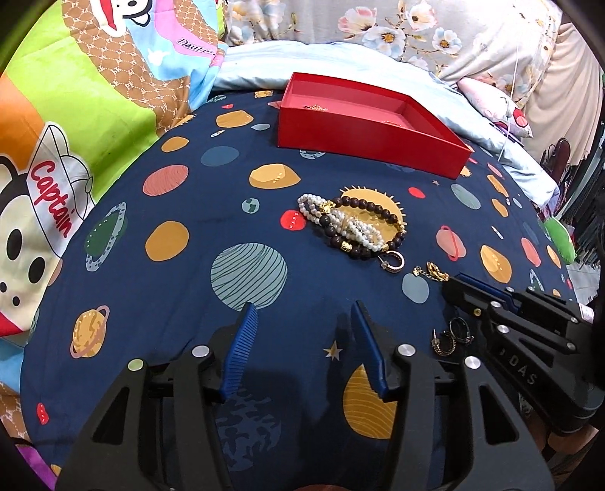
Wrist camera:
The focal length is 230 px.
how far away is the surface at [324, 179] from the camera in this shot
Roughly 21.3cm.

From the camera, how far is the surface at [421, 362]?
Roughly 6.4cm.

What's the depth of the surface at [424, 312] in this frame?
Roughly 14.0cm.

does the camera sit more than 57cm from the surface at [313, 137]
No.

